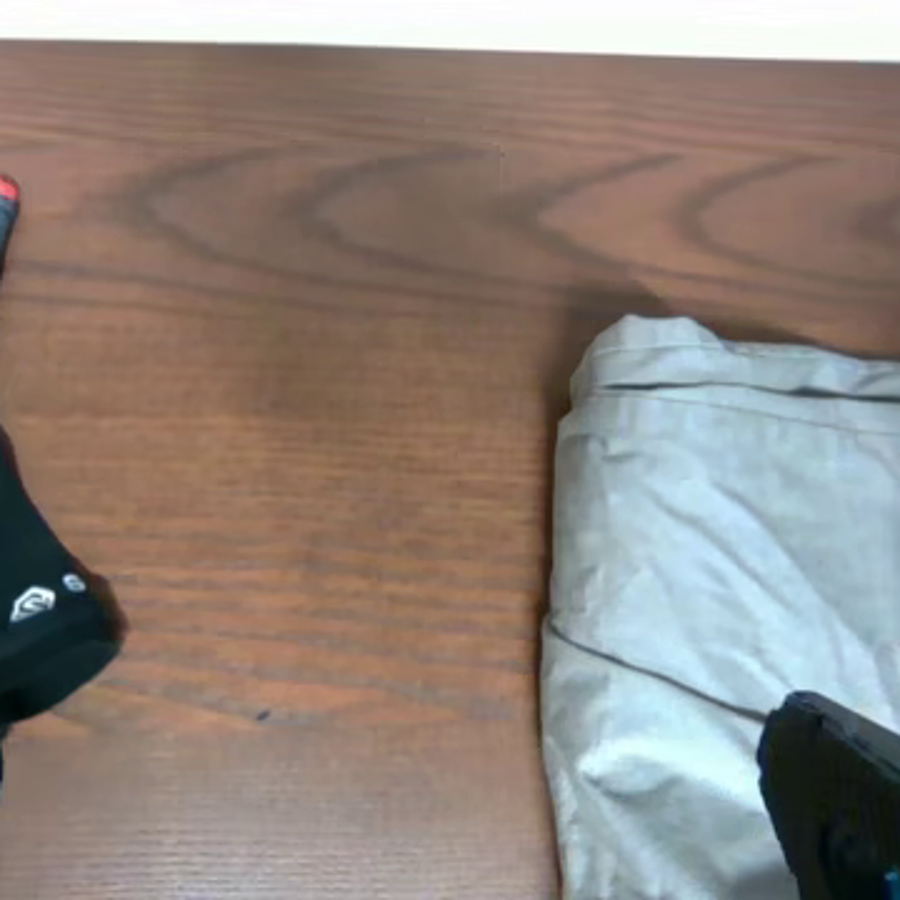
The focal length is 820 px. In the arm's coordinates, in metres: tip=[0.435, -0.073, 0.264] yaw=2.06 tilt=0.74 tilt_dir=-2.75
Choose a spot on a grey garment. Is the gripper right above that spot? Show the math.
Grey garment: pixel (846, 528)
Where the gripper would land: (321, 698)
Offset right in the image ≈ 0.228 m
Offset up in the image ≈ 0.075 m
Image right, in the arm's axes = (cos(yaw), sin(yaw)) = (cos(2.06), sin(2.06)) = (-0.470, 0.883)
Image up, in the arm's axes = (-sin(yaw), cos(yaw)) = (-0.883, -0.470)
Move = offset right × image right + offset up × image up = 0.228 × (-0.470, 0.883) + 0.075 × (-0.883, -0.470) = (-0.173, 0.166) m
Goal = tip + move = (0.435, -0.073) + (-0.173, 0.166) = (0.262, 0.093) m
Length of the move = √((-0.173)² + 0.166²) = 0.240 m
Lined up (within 0.02 m)? 0.240 ≥ 0.02, so no
